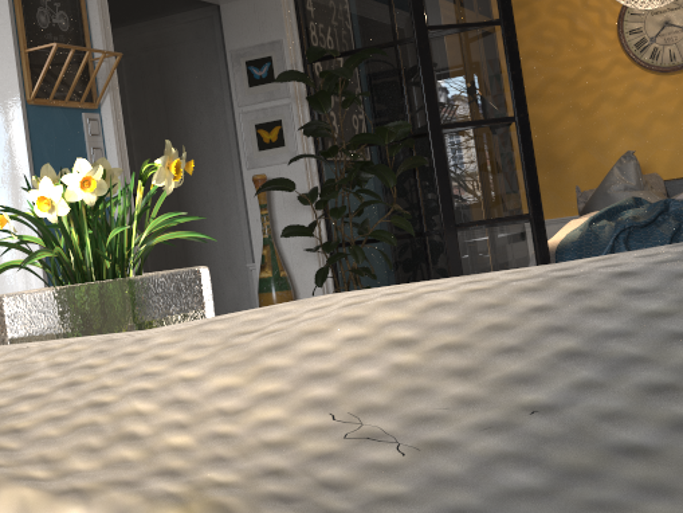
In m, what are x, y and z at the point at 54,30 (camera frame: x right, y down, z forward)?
(-1.23, -0.97, 4.99)

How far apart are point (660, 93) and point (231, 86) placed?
3.56 metres

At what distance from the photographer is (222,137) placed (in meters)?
7.78

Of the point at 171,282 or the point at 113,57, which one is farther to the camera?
the point at 113,57

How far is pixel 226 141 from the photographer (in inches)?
306

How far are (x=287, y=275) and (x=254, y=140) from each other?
883 millimetres

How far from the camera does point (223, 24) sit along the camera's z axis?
7.32 meters

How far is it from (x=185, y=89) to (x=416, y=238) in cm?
196

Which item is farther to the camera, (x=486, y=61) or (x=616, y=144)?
(x=616, y=144)

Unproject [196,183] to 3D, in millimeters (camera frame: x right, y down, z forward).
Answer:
(-970, -489, 7895)

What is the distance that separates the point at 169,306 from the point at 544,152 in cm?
815

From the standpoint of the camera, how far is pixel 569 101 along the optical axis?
30.6ft

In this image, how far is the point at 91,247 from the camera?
1573 millimetres

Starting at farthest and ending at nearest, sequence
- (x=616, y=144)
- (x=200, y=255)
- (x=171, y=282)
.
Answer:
1. (x=616, y=144)
2. (x=200, y=255)
3. (x=171, y=282)

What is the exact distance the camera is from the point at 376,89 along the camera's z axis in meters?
7.13

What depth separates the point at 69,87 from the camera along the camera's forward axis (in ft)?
16.6

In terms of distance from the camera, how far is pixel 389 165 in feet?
22.1

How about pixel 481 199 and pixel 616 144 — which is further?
pixel 616 144

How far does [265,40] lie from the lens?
722 cm

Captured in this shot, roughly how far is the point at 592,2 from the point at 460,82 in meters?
3.05

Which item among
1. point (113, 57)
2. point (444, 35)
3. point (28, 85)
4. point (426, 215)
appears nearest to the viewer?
point (28, 85)

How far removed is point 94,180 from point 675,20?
8136 mm

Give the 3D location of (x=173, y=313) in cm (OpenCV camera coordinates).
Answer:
(-22, 7, 156)
